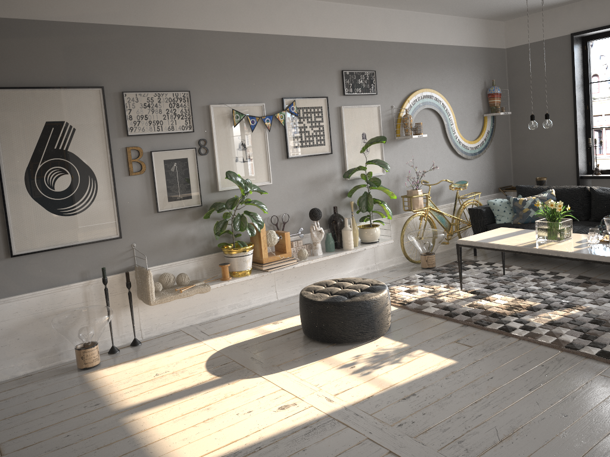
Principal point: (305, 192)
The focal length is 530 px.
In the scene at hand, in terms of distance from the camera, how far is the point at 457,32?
6.86 meters

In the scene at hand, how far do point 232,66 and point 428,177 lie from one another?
2.94 meters

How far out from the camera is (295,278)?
17.7 ft

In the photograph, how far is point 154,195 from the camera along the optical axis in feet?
14.8

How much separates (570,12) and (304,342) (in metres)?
5.52

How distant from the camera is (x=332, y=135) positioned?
5.65m

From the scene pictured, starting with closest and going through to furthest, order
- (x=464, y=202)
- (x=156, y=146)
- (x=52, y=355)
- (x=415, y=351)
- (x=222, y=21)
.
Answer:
(x=415, y=351) → (x=52, y=355) → (x=156, y=146) → (x=222, y=21) → (x=464, y=202)

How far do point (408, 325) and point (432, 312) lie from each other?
0.33m

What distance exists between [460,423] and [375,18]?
4.55 meters

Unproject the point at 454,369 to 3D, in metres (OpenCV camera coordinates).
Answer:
(0.96, 1.14, 3.38)

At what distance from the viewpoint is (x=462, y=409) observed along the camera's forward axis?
9.49 feet

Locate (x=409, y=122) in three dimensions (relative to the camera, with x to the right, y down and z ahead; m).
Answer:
(1.19, -0.80, 6.01)

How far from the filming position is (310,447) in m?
2.65

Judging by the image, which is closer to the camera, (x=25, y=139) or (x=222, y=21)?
(x=25, y=139)

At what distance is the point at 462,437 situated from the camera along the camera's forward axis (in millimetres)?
2626

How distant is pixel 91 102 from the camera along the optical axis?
13.7 ft

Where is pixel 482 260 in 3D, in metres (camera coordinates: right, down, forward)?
(2.06, 0.79, 6.12)

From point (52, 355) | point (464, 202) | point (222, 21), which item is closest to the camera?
point (52, 355)

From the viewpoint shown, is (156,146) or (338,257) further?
(338,257)

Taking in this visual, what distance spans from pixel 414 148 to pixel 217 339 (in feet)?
11.3

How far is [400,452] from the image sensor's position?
2.54 m

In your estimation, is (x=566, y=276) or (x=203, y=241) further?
(x=566, y=276)

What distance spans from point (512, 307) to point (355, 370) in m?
1.66
